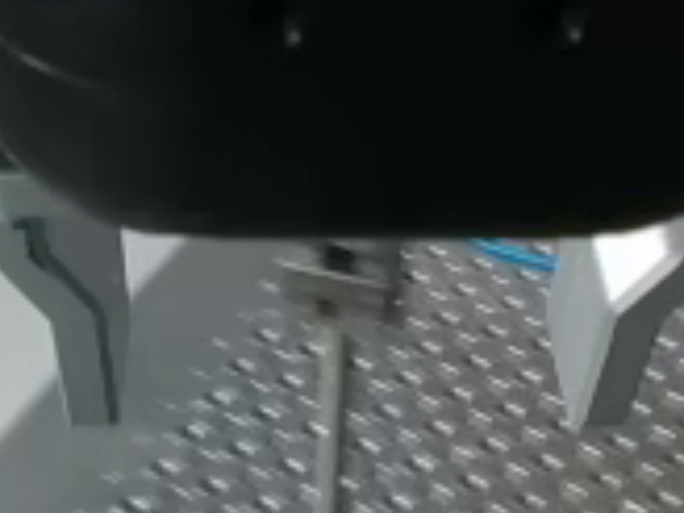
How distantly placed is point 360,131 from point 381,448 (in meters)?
0.366

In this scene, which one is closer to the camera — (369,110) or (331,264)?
(369,110)

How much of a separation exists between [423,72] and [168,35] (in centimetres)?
1.8

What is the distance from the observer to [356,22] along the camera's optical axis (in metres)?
0.085

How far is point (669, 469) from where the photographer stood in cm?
44.3

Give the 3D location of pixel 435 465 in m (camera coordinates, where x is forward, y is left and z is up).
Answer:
(0.442, -0.033, -0.073)

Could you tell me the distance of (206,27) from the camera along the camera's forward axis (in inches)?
3.34

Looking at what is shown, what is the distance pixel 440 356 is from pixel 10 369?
111.4cm

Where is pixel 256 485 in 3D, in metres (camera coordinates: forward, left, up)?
(0.433, 0.029, -0.079)

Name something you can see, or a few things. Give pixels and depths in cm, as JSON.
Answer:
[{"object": "post", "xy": [331, 498], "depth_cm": 38.9}]

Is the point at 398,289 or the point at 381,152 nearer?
the point at 381,152

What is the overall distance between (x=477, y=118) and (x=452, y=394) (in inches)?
15.26

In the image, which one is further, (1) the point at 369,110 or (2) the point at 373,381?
(2) the point at 373,381

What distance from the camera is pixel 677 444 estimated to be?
45.3 cm

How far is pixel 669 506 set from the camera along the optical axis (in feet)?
1.408

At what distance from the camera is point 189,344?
1.613ft

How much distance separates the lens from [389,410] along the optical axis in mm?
466

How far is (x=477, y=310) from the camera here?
511mm
